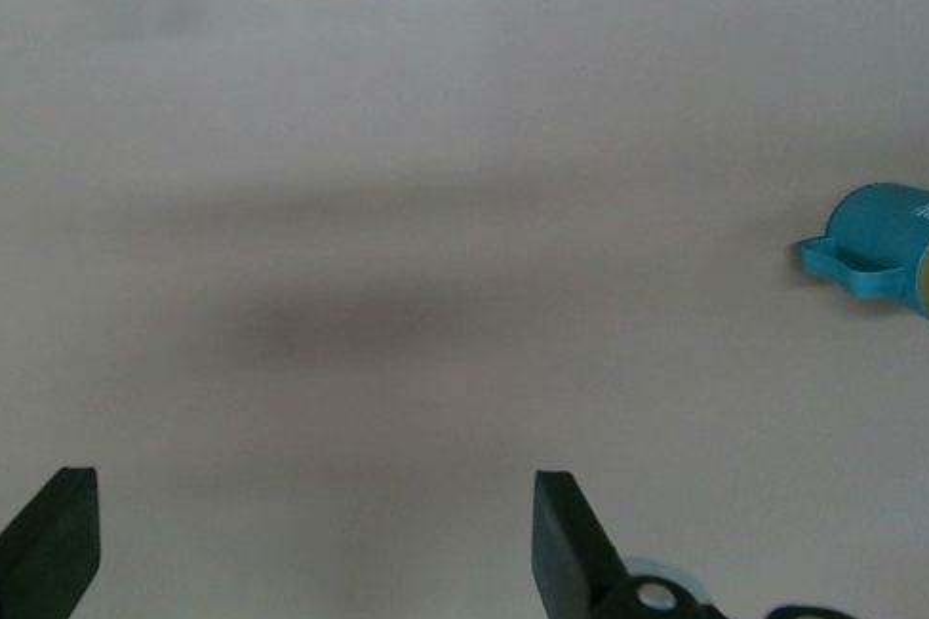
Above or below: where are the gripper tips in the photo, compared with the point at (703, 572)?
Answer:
Above
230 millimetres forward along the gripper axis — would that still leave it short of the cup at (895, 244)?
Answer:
Yep
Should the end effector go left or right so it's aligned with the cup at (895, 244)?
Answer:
Right
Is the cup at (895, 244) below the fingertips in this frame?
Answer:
Nope
